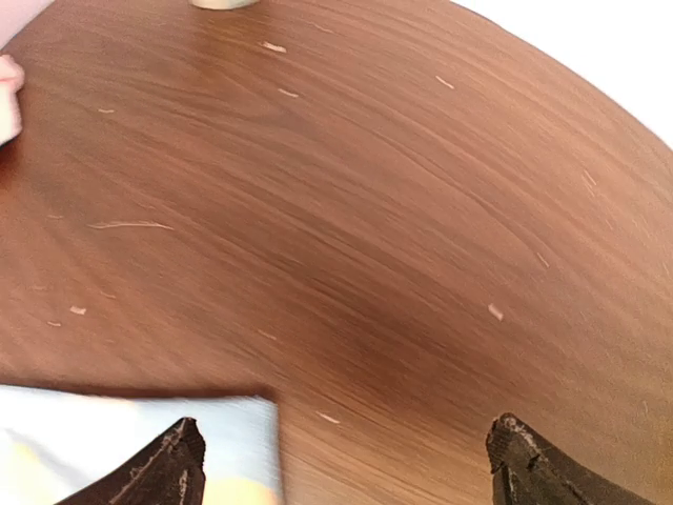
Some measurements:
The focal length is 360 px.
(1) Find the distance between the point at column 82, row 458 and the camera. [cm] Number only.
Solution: 13.5
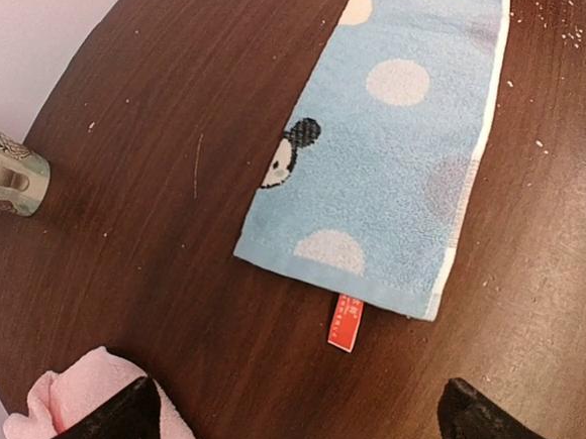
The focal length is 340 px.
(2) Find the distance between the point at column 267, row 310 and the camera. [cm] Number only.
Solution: 20.7
